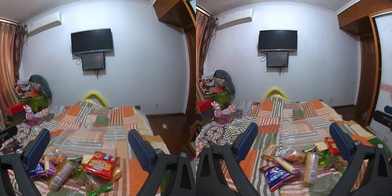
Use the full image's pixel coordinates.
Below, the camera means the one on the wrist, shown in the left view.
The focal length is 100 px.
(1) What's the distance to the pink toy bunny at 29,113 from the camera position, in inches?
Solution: 41.5 in
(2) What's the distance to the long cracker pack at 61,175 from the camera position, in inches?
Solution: 8.8 in
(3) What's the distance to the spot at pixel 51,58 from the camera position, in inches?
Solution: 68.9 in
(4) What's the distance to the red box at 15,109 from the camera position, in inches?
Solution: 36.7 in
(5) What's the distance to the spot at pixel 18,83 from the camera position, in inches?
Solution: 63.8 in
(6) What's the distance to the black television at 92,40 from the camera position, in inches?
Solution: 60.8 in
